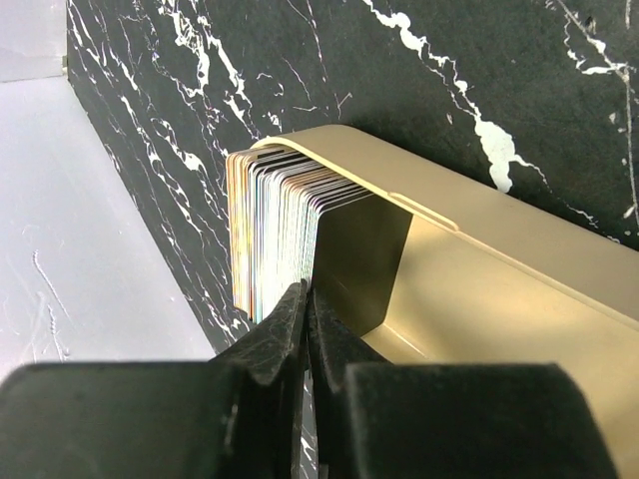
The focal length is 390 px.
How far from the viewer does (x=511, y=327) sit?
6.05 inches

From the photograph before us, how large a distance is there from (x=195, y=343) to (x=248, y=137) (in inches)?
11.73

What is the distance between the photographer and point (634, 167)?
0.111 meters

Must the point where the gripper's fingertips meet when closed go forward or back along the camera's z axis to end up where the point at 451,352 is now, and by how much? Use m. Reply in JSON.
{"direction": "forward", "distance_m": 0.030}

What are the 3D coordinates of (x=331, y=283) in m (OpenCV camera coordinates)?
(0.008, 0.016, 0.155)

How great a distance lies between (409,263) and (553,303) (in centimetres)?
5.9

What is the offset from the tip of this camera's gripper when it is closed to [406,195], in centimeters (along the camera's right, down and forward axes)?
(3.2, -3.4, -2.4)

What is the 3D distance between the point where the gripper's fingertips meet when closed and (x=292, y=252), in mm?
16

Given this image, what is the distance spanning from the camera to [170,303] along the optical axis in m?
0.462

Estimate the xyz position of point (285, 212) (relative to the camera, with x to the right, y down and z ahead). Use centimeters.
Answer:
(-1.0, -1.1, 14.4)

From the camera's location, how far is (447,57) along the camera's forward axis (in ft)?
0.453

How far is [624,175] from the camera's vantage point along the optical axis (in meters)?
0.113

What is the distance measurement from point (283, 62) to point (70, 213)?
366 mm

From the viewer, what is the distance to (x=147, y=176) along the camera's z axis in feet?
1.300

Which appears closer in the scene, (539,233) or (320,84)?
(539,233)

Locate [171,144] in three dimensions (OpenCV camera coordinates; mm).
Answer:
(-118, -82, 328)

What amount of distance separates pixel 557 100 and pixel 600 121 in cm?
1.3

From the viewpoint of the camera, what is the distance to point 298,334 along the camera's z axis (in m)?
0.096

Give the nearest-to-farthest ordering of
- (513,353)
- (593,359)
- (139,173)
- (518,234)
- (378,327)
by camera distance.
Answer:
(518,234) < (593,359) < (513,353) < (378,327) < (139,173)

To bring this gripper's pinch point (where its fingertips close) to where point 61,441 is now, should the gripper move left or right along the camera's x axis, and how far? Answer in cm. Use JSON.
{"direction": "left", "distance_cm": 1.8}

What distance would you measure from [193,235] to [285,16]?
0.226 meters

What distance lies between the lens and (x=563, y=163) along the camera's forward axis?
124mm

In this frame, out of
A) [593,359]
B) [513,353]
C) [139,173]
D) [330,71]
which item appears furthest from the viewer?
[139,173]

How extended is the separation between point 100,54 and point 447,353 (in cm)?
40.2

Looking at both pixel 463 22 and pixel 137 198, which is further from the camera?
pixel 137 198

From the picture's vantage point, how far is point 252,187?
15.3 cm
